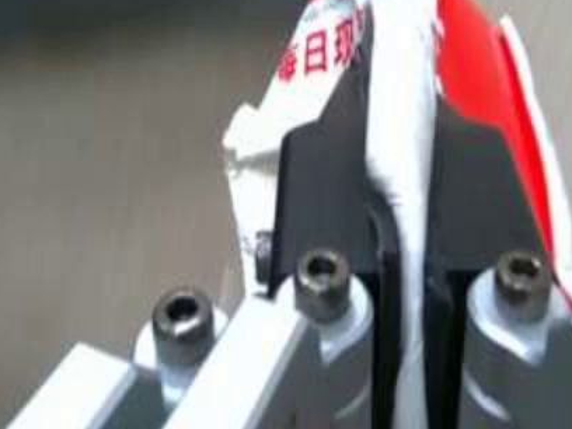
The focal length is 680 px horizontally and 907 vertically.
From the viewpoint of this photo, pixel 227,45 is 104.0 cm away.
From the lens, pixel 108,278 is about 69.2 cm away.
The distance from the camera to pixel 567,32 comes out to 78.6 cm.
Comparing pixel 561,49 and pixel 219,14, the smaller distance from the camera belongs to pixel 561,49.
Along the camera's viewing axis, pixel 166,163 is 83.3 cm out.
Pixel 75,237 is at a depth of 71.7 cm.
